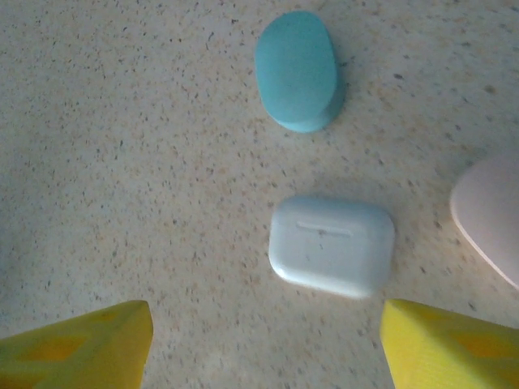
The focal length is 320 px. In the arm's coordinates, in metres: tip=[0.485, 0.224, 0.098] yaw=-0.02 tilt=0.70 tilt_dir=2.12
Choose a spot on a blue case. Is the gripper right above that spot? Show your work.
Blue case: at (296, 69)
Spot straight below the gripper: (320, 284)
Offset right in the image ≈ -0.006 m
Offset up in the image ≈ 0.103 m
Image right, in the arm's axes = (cos(yaw), sin(yaw)) = (cos(-0.02), sin(-0.02)) = (1.000, -0.020)
Image up, in the arm's axes = (-sin(yaw), cos(yaw)) = (0.020, 1.000)
Move = offset right · image right + offset up · image up = -0.006 · (1.000, -0.020) + 0.103 · (0.020, 1.000) = (-0.004, 0.103) m
Goal = tip + move = (0.485, 0.224) + (-0.004, 0.103) = (0.481, 0.327) m
Length of the move = √((-0.004)² + 0.103²) = 0.103 m
Lined up (within 0.02 m)? 0.103 ≥ 0.02, so no
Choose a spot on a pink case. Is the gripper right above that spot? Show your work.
Pink case: at (491, 223)
Spot straight below the gripper: (320, 284)
Offset right in the image ≈ 0.067 m
Offset up in the image ≈ 0.026 m
Image right, in the arm's axes = (cos(yaw), sin(yaw)) = (cos(-0.02), sin(-0.02)) = (1.000, -0.020)
Image up, in the arm's axes = (-sin(yaw), cos(yaw)) = (0.020, 1.000)
Move = offset right · image right + offset up · image up = 0.067 · (1.000, -0.020) + 0.026 · (0.020, 1.000) = (0.068, 0.025) m
Goal = tip + move = (0.485, 0.224) + (0.068, 0.025) = (0.553, 0.249) m
Length of the move = √(0.068² + 0.025²) = 0.072 m
Lined up (within 0.02 m)? 0.072 ≥ 0.02, so no
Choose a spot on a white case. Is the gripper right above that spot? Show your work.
White case: at (331, 245)
Spot straight below the gripper: (320, 284)
Offset right in the image ≈ 0.006 m
Offset up in the image ≈ 0.018 m
Image right, in the arm's axes = (cos(yaw), sin(yaw)) = (cos(-0.02), sin(-0.02)) = (1.000, -0.020)
Image up, in the arm's axes = (-sin(yaw), cos(yaw)) = (0.020, 1.000)
Move = offset right · image right + offset up · image up = 0.006 · (1.000, -0.020) + 0.018 · (0.020, 1.000) = (0.006, 0.018) m
Goal = tip + move = (0.485, 0.224) + (0.006, 0.018) = (0.491, 0.242) m
Length of the move = √(0.006² + 0.018²) = 0.019 m
Lined up (within 0.02 m)? 0.019 < 0.02, so yes
